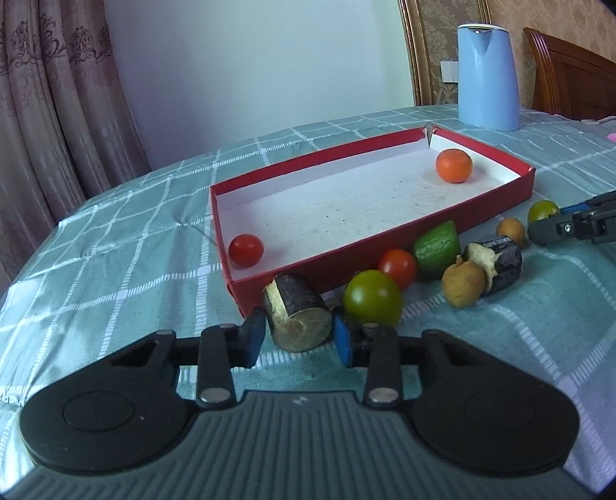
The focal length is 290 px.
the spot at (344,387) → the spot at (452,449) length (meters): 0.097
real distance the spot at (416,200) to the spot at (65,162) (meters): 1.026
the spot at (486,75) camera distance (meters): 0.412
the spot at (344,387) depth (meters): 0.130
camera-to-spot at (452,449) distance (meters): 0.039
viewer distance to the spot at (206,180) (meters): 0.441
